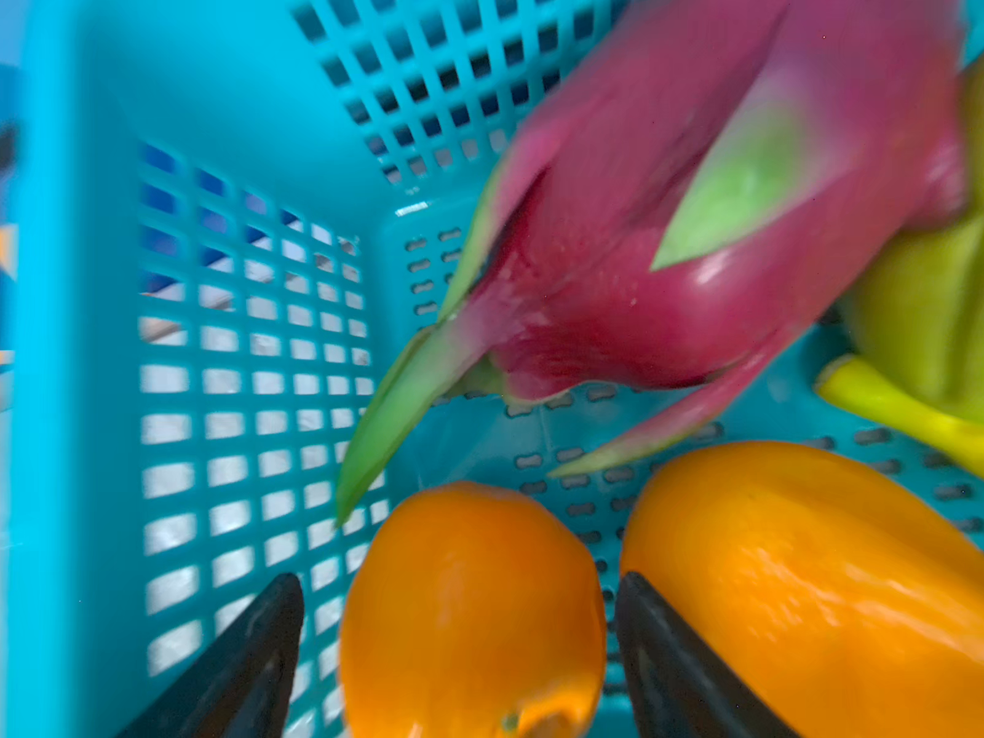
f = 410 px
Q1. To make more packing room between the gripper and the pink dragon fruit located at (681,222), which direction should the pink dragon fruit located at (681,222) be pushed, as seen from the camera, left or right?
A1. right

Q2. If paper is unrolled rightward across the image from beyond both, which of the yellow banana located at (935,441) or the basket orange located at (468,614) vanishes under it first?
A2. the basket orange

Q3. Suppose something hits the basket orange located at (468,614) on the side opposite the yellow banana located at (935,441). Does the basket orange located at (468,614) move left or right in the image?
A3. right

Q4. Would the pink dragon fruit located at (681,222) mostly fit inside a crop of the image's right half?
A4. yes

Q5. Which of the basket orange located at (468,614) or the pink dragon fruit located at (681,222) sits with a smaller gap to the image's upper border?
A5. the pink dragon fruit

